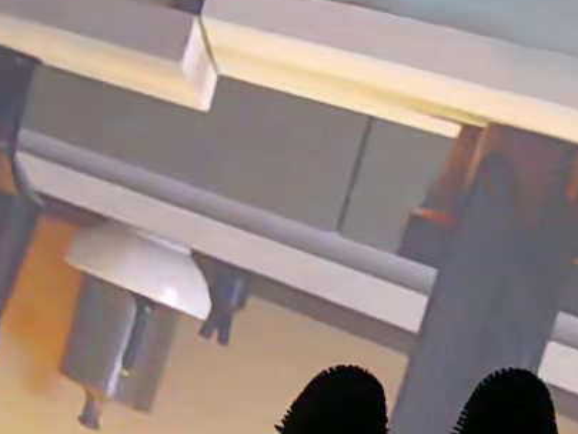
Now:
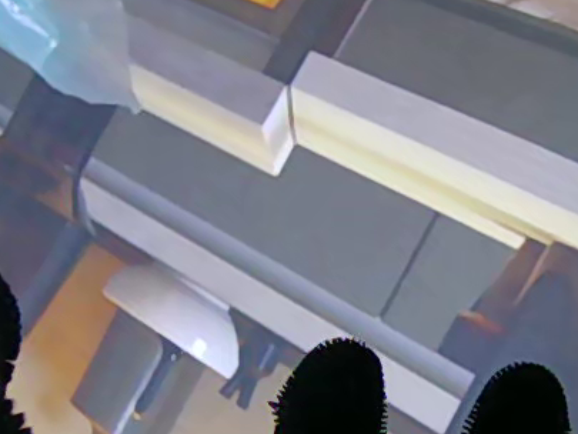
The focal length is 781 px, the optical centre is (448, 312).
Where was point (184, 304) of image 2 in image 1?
[146, 256]
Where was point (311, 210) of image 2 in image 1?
[250, 140]
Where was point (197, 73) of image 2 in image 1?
[103, 20]
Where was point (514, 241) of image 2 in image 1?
[451, 131]
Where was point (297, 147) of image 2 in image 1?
[221, 78]
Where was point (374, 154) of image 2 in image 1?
[297, 69]
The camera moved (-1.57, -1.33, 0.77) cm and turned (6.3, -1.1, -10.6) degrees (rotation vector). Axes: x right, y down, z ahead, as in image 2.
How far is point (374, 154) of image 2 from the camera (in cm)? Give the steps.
In image 1: (297, 69)
Lens distortion: small
Without the rotation = (297, 69) rotated by (-6.3, 1.1, 10.6) degrees = (354, 139)
Disparity in x = 354 − 374 = -20 px
Pixels from centre = 354 − 448 = -94 px
Depth = (focal length × move right − pixels from centre × move ahead) ÷ disparity = (781 × (-1.57) − (-94) × 0.77) ÷ (-20) = (-1226.17 − (-72.38)) ÷ (-20) = -1153.79 ÷ (-20) = 57.7 cm
